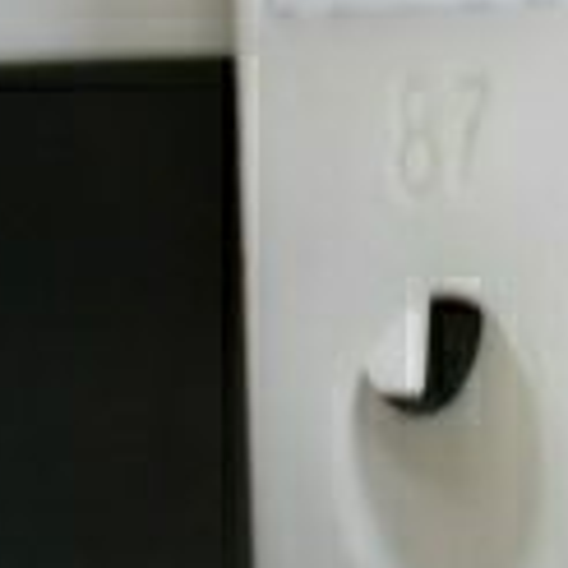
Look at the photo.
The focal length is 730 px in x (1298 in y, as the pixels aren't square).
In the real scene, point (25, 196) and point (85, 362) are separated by 3.1 cm, point to point.
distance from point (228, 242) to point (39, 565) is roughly 7.9 cm
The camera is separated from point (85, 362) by 22.0 cm.
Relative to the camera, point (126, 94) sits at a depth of 20.9 cm.
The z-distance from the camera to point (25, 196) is 21.5 cm.
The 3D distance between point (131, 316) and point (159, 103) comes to 3.6 cm.
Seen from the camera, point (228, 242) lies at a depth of 21.2 cm.
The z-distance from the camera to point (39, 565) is 22.8 cm.
